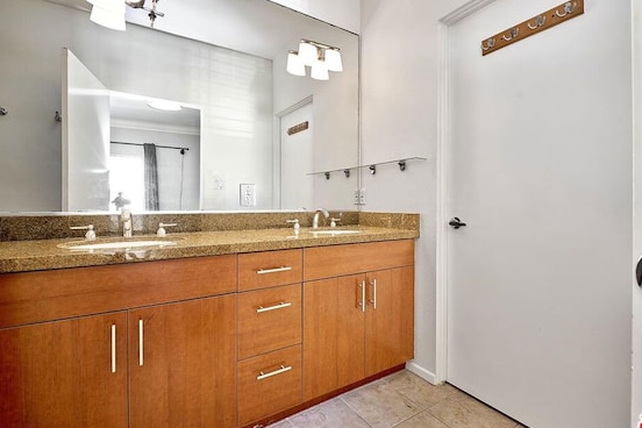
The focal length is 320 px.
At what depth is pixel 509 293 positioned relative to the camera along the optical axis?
1.57 m

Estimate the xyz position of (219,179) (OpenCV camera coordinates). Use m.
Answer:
(-0.62, -0.21, 1.95)

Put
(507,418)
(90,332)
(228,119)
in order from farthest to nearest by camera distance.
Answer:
1. (228,119)
2. (507,418)
3. (90,332)

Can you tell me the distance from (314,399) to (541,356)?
3.58ft

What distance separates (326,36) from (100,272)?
2084 mm

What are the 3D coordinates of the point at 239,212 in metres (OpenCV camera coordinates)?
(-0.51, -0.01, 1.99)

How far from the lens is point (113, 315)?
44.0 inches

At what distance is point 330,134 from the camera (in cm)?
240

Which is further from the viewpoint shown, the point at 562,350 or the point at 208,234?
the point at 208,234

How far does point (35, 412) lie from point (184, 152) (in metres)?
1.27

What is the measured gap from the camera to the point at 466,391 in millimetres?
1792

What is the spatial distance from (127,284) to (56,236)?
0.67 m

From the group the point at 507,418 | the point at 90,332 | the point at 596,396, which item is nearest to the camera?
the point at 90,332

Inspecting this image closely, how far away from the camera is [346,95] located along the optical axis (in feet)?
7.89

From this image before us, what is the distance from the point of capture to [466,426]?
1546 mm

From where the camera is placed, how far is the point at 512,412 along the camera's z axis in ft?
5.20

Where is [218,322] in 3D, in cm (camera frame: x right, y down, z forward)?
(-41, 44, 131)

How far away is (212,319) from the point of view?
1.30 meters

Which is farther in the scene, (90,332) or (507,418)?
(507,418)

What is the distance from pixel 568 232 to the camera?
53.5 inches

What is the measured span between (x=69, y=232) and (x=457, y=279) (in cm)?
199

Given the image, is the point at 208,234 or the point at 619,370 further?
the point at 208,234

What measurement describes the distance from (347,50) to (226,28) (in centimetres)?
90
